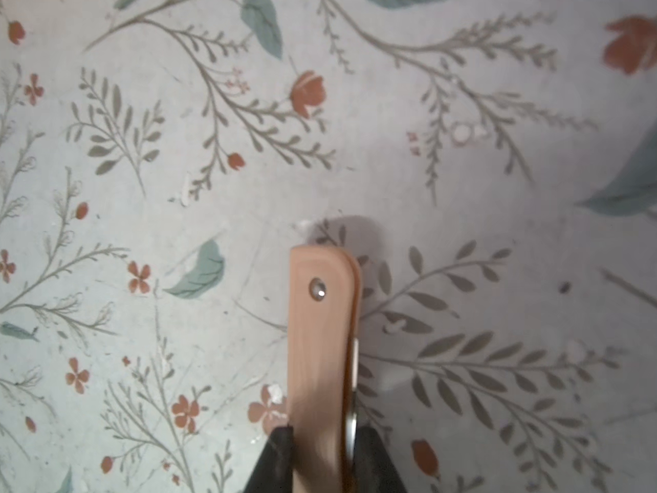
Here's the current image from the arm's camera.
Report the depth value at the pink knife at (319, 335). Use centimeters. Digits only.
9.1
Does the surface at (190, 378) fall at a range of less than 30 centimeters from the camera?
Yes.
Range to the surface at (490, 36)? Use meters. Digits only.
0.088
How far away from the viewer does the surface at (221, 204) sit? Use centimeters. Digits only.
11.7
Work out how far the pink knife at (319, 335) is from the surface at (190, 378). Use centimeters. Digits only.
6.3
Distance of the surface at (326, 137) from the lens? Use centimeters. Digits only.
10.4
